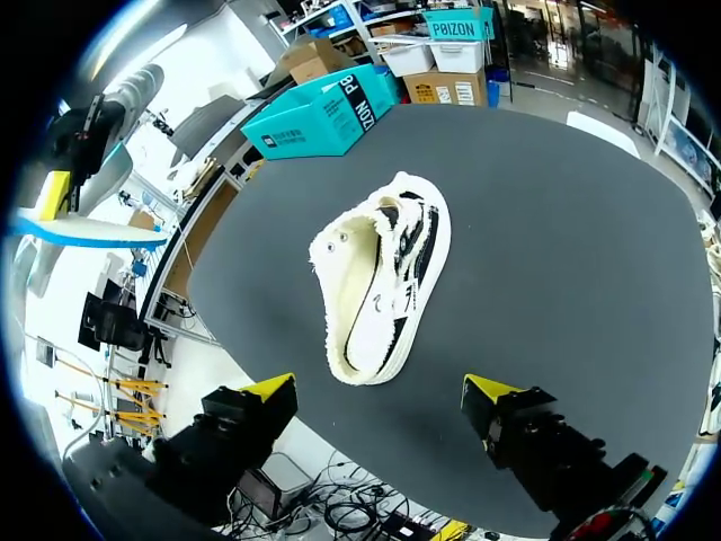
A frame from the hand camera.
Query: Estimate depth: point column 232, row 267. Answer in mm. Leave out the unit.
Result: 440
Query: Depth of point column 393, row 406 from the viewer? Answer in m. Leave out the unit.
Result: 0.231
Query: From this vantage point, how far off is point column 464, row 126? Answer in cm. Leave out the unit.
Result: 37.1
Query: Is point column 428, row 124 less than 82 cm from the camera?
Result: Yes.
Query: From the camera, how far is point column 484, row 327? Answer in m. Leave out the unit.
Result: 0.231
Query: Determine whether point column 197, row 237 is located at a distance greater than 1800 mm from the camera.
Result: No.
